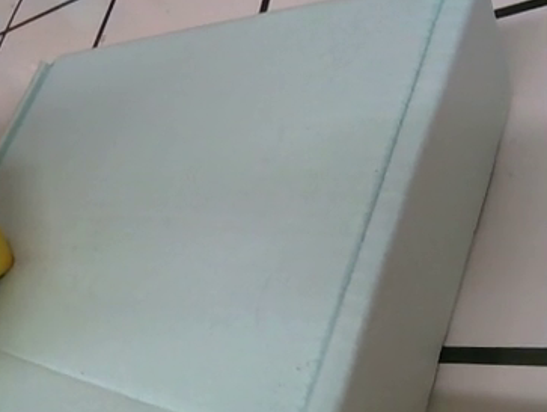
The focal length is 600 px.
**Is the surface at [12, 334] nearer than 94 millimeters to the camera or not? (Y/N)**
N

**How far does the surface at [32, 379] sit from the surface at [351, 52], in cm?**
10.3 centimeters

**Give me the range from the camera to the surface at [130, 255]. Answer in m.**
0.138 meters

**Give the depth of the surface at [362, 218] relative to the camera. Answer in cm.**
11.1 centimeters

